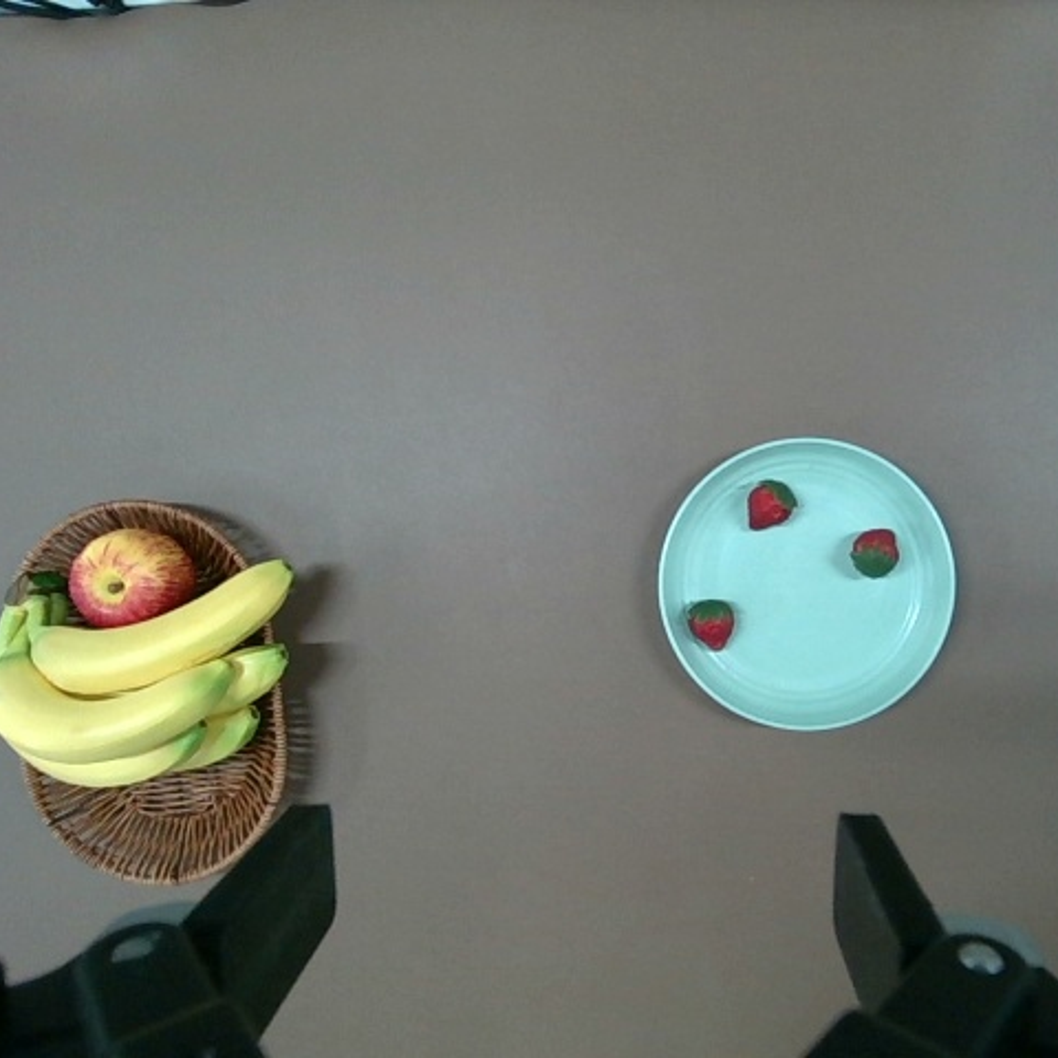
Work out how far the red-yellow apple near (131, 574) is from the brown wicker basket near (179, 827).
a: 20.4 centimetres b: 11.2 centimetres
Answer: a
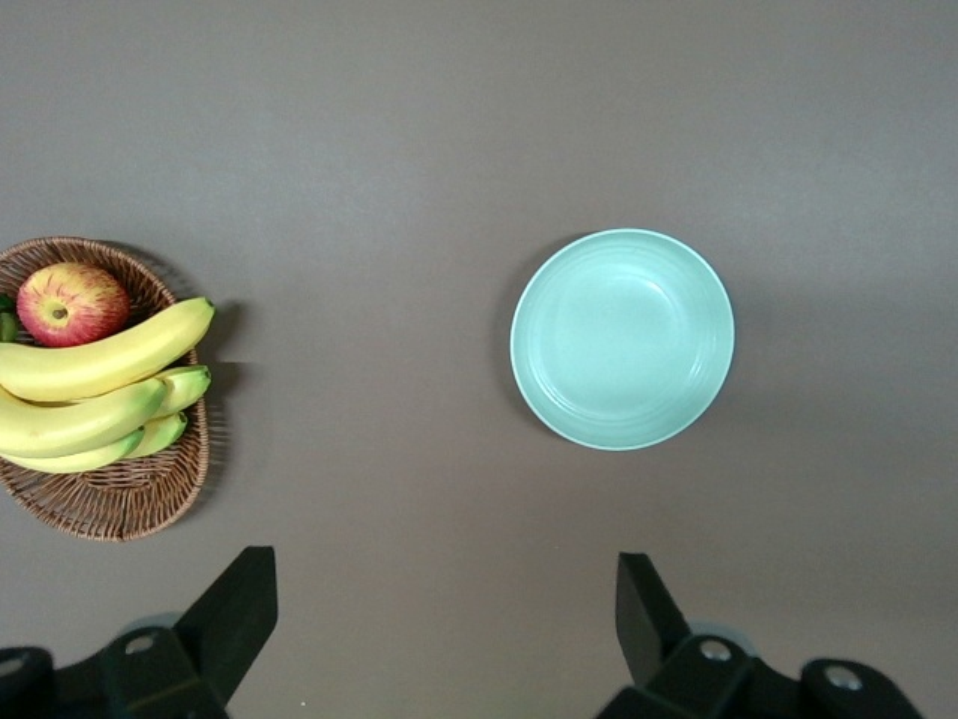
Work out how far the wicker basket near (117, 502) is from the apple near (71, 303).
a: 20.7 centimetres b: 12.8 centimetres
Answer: a
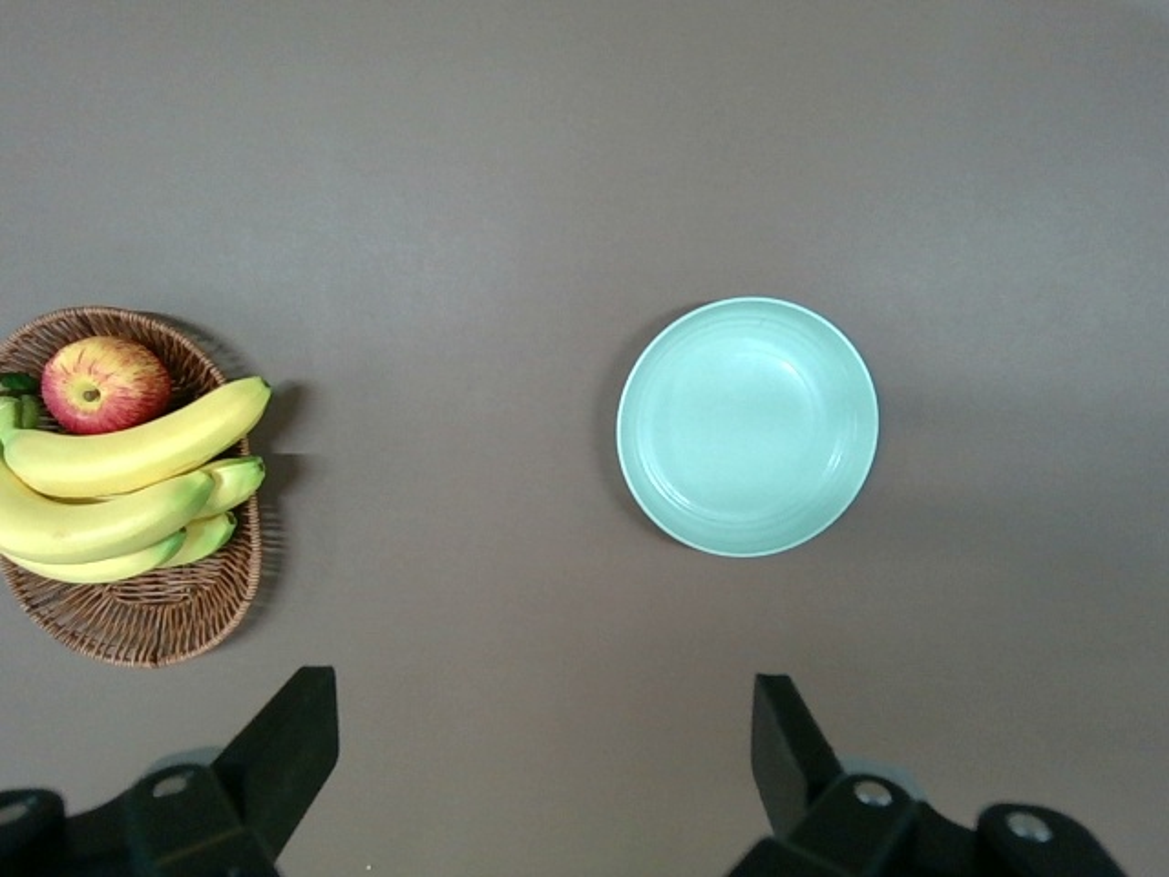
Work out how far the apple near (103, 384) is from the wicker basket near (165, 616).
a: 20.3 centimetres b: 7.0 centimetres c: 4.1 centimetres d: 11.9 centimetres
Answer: a
